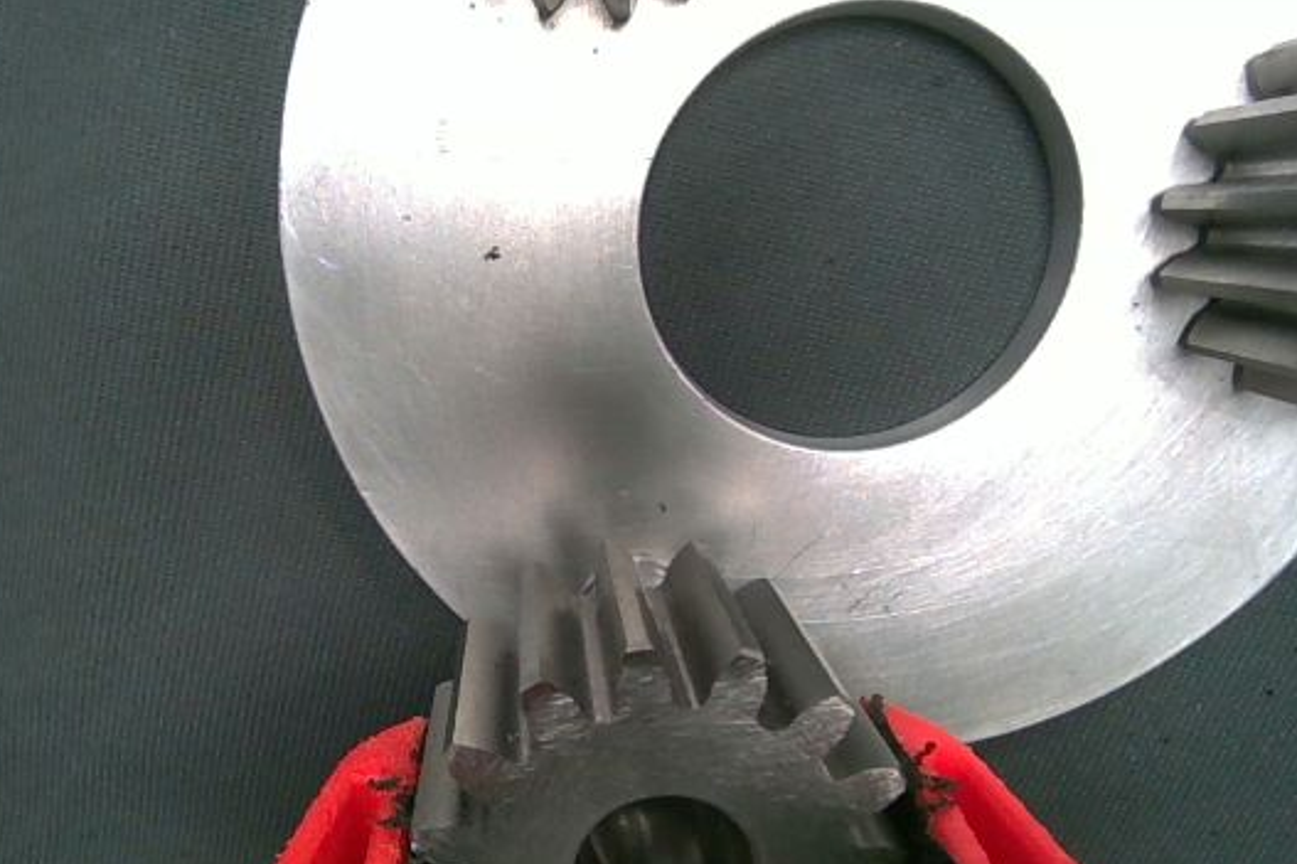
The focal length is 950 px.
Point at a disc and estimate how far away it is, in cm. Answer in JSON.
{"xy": [508, 375], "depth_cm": 11.6}
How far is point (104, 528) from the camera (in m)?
0.13
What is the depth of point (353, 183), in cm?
11.0
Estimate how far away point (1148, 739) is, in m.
0.13
